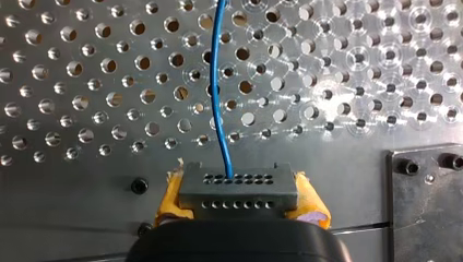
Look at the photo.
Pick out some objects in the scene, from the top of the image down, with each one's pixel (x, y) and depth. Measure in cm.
1. black screw: [404, 166]; 20.6 cm
2. black screw: [139, 186]; 20.5 cm
3. dark metal plate: [427, 219]; 21.6 cm
4. black screw: [144, 228]; 20.8 cm

